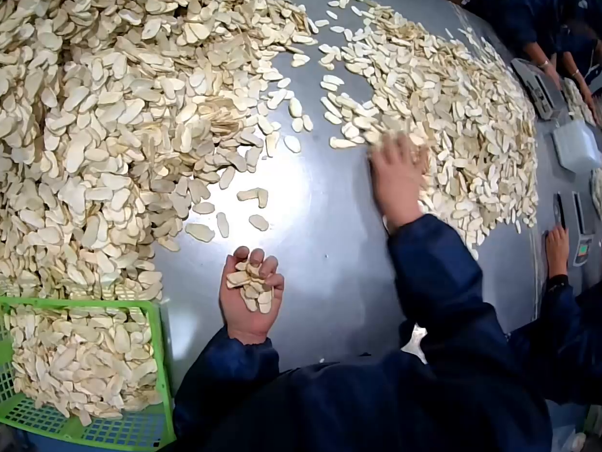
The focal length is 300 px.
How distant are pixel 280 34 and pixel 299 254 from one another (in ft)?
1.431

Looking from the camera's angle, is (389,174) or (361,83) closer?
(389,174)

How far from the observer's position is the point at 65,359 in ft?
0.895

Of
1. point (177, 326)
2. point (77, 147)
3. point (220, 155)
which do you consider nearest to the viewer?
point (77, 147)

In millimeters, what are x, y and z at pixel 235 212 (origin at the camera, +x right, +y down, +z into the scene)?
(-100, -21, 448)

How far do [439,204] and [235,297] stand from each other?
41.7cm

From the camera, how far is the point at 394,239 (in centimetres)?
48.6

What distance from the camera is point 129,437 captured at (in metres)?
0.288

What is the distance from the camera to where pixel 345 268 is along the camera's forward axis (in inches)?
18.81

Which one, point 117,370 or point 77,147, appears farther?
point 117,370

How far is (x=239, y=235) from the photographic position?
443mm

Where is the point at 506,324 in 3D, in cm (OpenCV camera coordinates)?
(50.0, 23.2, 56.5)

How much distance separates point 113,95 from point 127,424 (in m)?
0.469

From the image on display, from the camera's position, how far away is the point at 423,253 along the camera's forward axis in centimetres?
41.0

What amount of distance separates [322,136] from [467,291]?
0.350m

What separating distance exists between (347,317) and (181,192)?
0.326 meters

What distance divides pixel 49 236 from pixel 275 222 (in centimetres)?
33.8

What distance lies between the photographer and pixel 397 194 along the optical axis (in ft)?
1.528

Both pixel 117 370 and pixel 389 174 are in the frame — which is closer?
pixel 117 370

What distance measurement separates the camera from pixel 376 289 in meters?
0.481

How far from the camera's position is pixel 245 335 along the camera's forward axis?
0.379 meters

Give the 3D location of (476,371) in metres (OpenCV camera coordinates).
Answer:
(0.188, 0.150, 0.247)

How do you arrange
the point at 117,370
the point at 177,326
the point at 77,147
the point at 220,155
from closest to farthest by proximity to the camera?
the point at 77,147 < the point at 117,370 < the point at 177,326 < the point at 220,155
